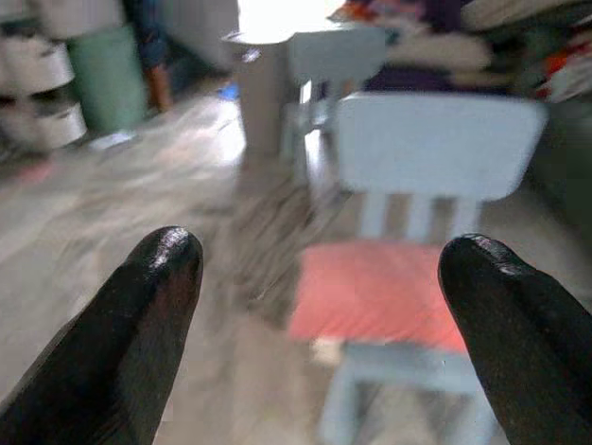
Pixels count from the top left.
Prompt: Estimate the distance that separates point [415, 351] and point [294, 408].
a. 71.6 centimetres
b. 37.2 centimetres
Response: b. 37.2 centimetres

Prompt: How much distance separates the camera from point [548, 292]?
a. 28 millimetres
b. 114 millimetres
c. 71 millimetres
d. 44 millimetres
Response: c. 71 millimetres

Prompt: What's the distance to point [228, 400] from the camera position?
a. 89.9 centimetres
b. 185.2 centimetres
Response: a. 89.9 centimetres

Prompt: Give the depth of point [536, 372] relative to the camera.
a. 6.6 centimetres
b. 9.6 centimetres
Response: a. 6.6 centimetres

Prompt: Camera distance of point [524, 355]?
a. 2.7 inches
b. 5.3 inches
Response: a. 2.7 inches

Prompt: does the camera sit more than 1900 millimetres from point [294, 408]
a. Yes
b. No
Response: b. No

